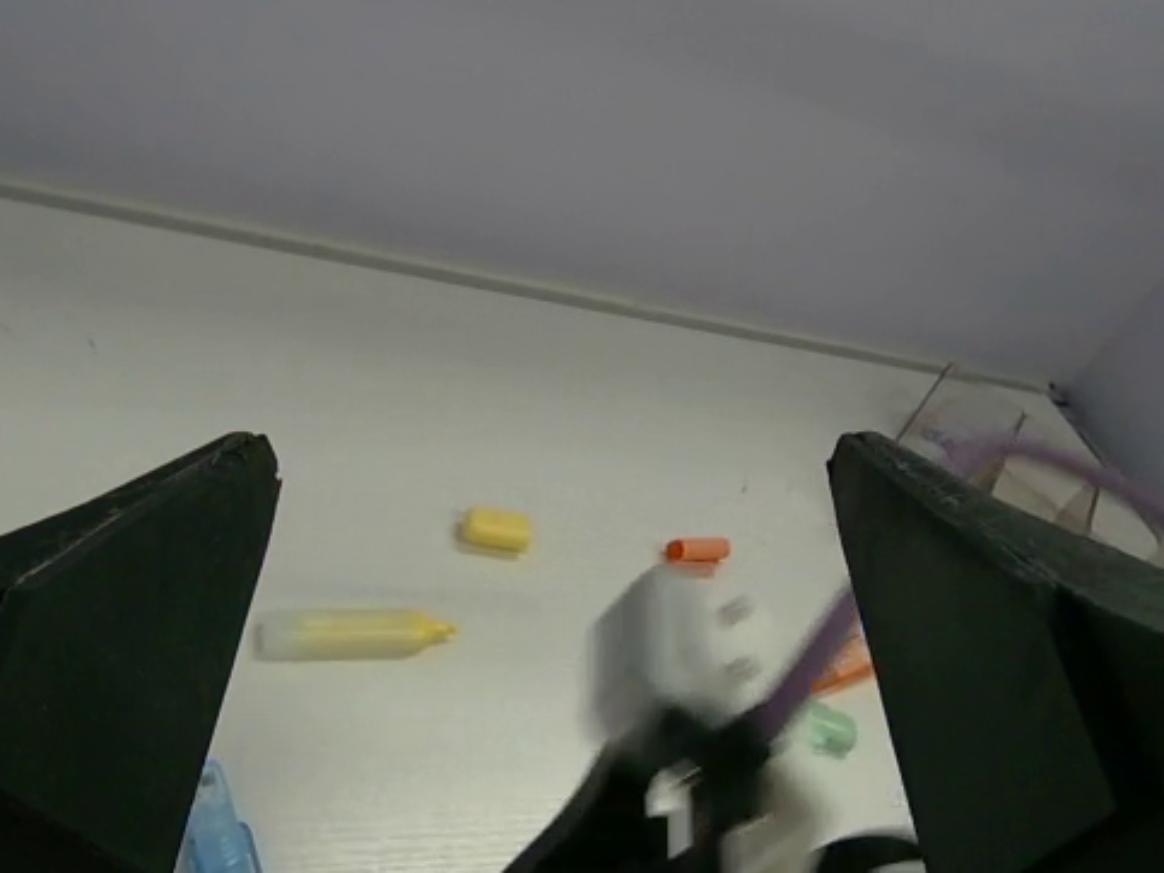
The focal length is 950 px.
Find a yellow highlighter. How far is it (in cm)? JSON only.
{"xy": [295, 635], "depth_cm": 47.8}
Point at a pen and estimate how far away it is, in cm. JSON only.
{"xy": [220, 845], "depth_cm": 39.1}
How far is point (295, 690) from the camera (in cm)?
46.5
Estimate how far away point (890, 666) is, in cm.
12.5
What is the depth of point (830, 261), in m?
0.891
